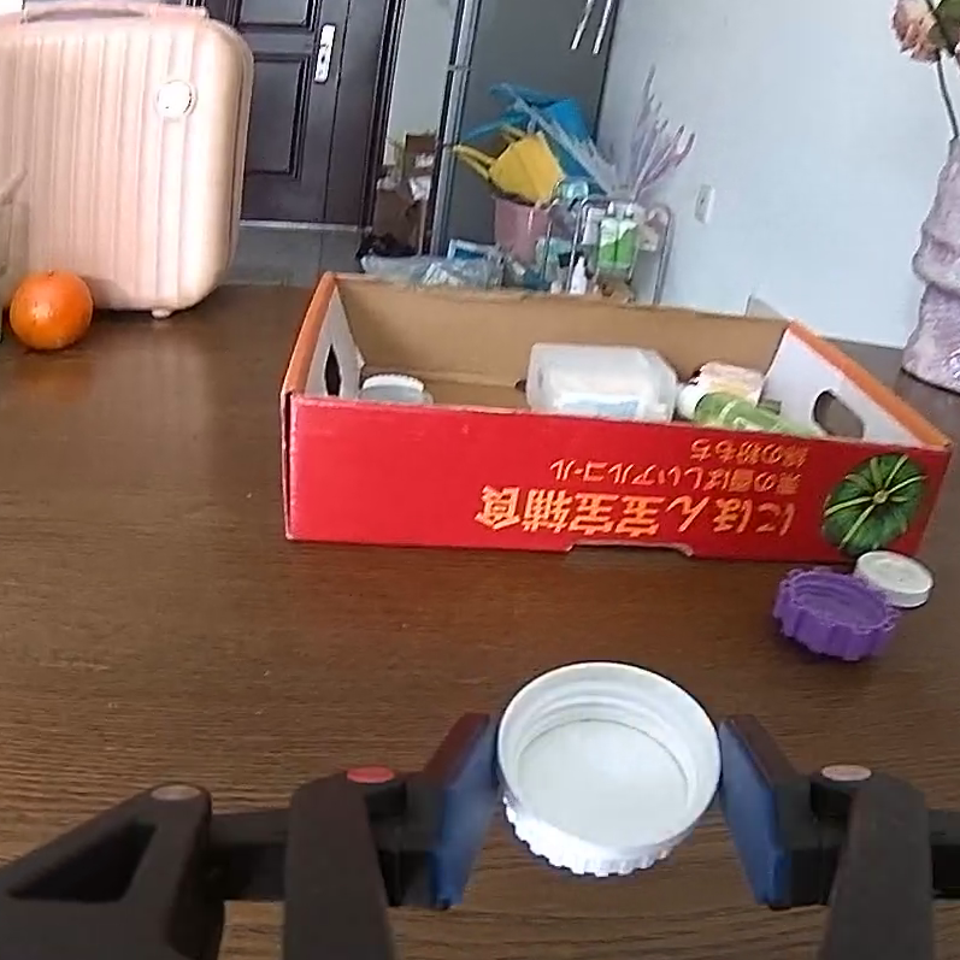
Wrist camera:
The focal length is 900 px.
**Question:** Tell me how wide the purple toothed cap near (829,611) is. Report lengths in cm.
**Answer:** roughly 5.1 cm

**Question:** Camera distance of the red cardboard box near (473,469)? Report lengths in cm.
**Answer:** Depth: 37.8 cm.

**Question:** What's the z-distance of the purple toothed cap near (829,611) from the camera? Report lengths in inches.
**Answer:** Around 14.6 in.

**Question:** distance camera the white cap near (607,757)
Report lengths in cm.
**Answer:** 14.8 cm.

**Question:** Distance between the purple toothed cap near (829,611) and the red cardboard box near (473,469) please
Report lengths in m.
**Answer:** That's roughly 0.161 m.

